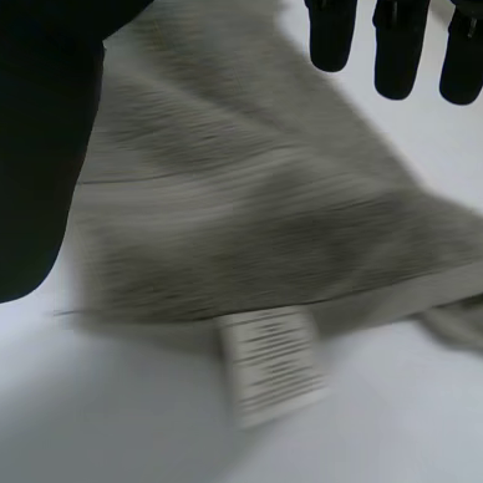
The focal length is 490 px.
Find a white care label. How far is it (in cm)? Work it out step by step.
Location: (278, 379)
Edges: (264, 311), (284, 413)
Size in the image = √((284 - 264)² + (413 - 311)²) = 104 px
Actual size ≈ 4.9 cm
Distance from the camera = focal length × actual size / size in the image = 490 × 4.9 / 104 = 23.1 cm
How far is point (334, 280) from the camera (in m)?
0.27
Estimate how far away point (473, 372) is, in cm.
28.5
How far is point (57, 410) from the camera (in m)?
0.18
